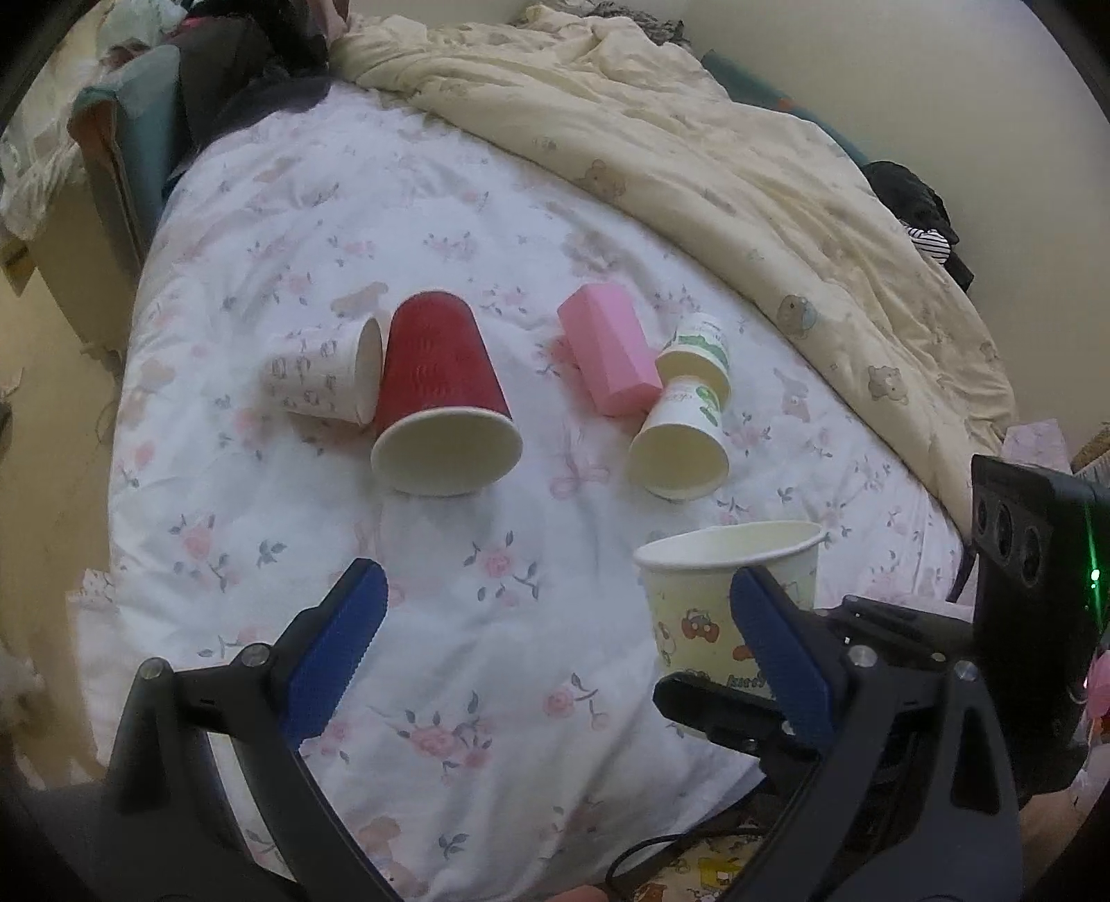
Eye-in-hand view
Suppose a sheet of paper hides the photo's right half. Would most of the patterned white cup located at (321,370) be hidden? no
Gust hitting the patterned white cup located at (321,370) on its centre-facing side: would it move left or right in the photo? left
